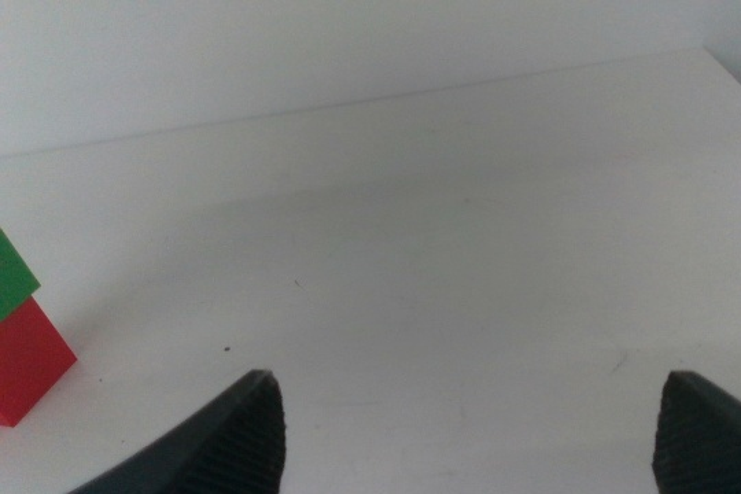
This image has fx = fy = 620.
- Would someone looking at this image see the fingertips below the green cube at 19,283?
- Yes
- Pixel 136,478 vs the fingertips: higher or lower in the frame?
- Lower
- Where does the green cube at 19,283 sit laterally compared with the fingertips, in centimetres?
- Left: 23.3cm
